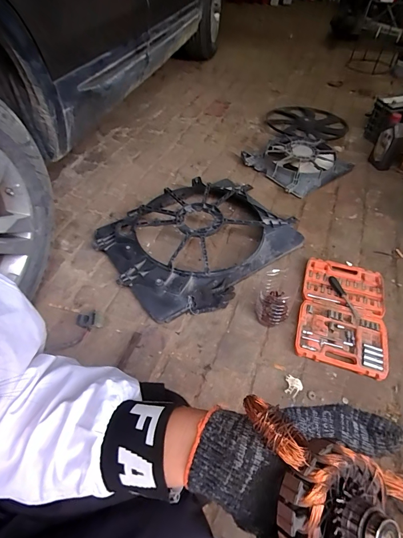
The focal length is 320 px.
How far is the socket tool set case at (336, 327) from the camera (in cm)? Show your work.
Edge pixels: (342, 263), (342, 369)
True size ~ 32.8 cm
Size in the image = 369 - 263 = 106 px
Depth = focal length * true size / size in the image = 320 * 32.8 / 106 = 99.0 cm
